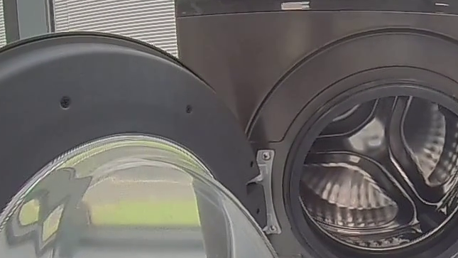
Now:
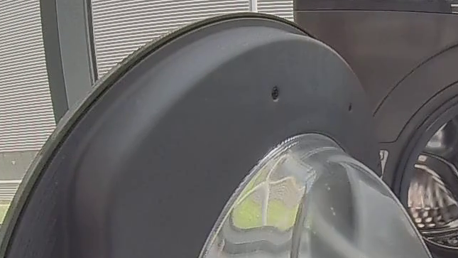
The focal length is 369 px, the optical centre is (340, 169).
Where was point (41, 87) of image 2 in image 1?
hidden
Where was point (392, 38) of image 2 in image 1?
[268, 38]
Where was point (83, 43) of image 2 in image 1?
hidden
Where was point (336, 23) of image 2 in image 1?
[213, 27]
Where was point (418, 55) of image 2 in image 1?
[296, 53]
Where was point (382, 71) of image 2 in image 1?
[260, 71]
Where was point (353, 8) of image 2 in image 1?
[229, 11]
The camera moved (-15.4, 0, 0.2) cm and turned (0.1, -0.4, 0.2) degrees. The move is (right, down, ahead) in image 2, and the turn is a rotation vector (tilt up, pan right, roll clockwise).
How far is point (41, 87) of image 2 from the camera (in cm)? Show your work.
In image 1: hidden, so can't triangulate
Estimated depth ≈ 98.5 cm
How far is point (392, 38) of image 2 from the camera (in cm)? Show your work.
In image 1: (268, 38)
Lens distortion: too large to triangulate
Estimated depth ≈ 44.7 cm
